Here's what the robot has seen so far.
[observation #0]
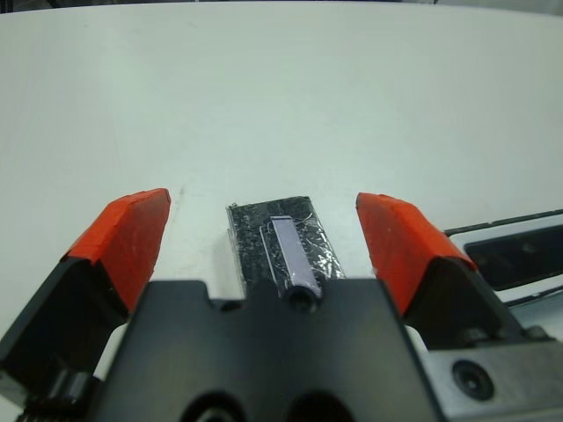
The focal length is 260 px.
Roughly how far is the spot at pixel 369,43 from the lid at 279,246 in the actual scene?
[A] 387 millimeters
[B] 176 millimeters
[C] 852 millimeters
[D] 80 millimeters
[A]
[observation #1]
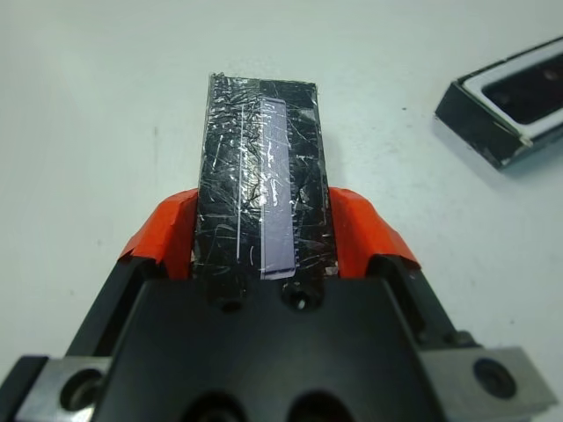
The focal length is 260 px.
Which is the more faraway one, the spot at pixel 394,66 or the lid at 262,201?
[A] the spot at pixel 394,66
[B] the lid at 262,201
[A]
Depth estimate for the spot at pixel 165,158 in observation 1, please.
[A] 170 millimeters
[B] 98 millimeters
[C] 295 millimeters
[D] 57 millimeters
[A]
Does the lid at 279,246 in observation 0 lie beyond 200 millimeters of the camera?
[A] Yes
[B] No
[B]
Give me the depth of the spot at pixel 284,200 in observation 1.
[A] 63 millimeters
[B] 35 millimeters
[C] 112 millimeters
[C]
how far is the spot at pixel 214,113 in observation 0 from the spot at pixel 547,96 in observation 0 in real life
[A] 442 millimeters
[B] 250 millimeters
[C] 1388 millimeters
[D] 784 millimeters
[A]
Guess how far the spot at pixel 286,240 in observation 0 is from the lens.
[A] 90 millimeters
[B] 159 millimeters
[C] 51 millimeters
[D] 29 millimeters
[B]
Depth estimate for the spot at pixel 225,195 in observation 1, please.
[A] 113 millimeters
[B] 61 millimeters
[A]
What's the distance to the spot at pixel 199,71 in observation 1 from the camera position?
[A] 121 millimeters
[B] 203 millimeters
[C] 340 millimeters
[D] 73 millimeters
[B]
